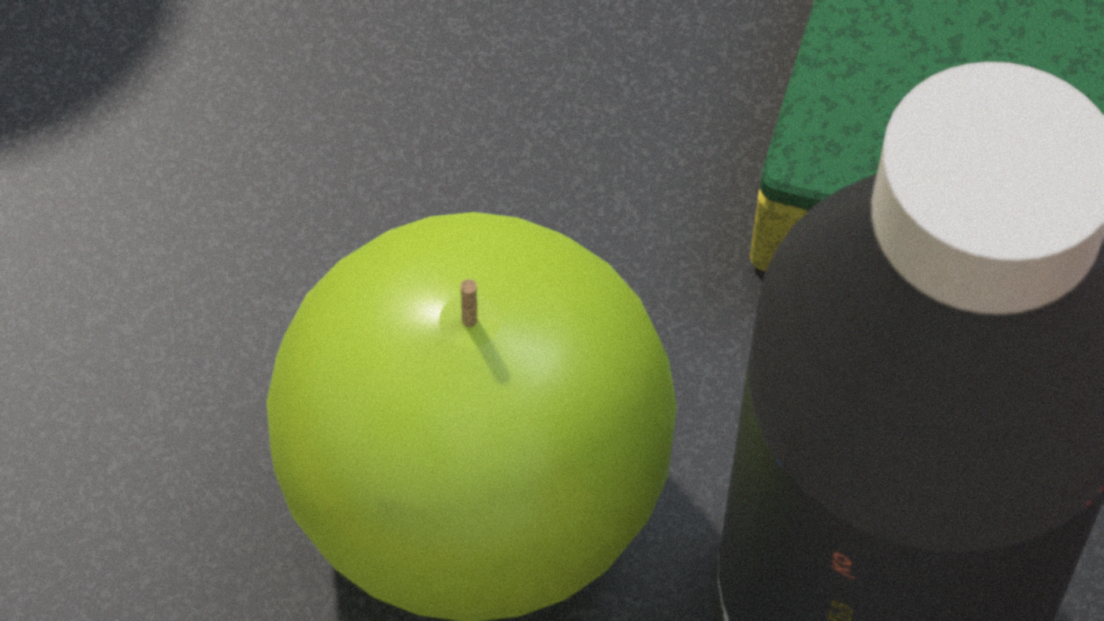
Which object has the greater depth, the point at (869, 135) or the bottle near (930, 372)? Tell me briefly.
The point at (869, 135) is deeper.
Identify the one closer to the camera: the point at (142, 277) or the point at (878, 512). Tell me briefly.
It's the point at (878, 512).
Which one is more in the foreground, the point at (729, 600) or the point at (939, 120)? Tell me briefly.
The point at (939, 120), it seems.
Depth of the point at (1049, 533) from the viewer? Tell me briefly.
The camera is 0.374 m from the point at (1049, 533).
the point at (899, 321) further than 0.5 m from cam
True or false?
false
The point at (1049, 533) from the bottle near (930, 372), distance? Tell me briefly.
Roughly 0.039 m in a straight line.
